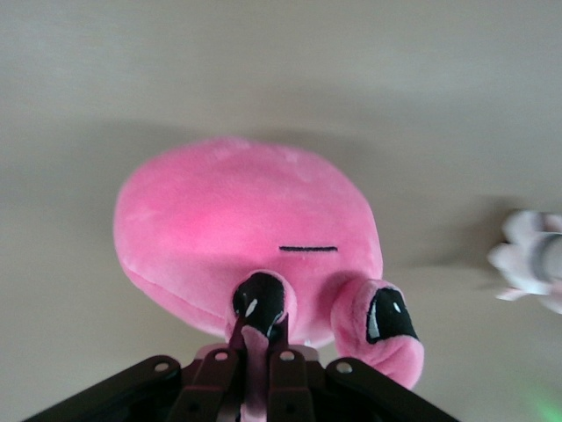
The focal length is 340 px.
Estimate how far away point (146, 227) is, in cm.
21.2
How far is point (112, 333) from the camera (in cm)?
45.4
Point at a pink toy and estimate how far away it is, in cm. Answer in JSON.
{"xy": [223, 214], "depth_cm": 21.0}
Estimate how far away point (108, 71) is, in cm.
33.7
